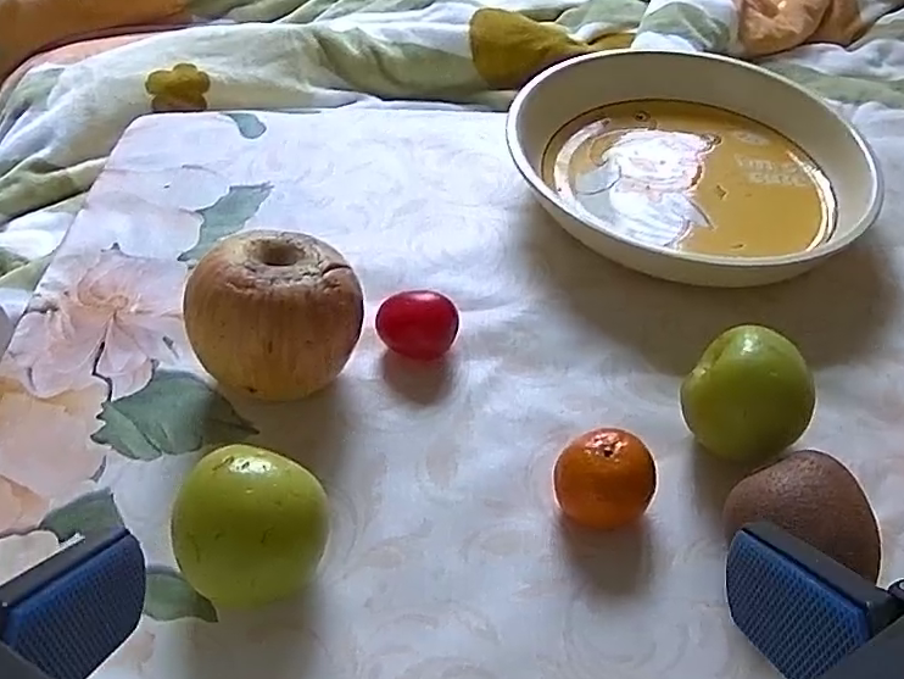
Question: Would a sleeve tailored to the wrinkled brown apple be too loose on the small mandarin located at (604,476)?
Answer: yes

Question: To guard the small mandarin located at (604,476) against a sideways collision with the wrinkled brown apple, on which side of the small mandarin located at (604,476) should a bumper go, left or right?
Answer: left

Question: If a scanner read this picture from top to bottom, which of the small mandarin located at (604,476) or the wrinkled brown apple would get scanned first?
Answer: the wrinkled brown apple

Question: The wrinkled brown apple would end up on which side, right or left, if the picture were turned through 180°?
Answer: right

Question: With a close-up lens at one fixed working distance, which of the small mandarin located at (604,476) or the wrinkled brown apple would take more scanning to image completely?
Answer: the wrinkled brown apple

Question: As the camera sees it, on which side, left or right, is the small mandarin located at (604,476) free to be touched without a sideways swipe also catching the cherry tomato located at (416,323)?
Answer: right

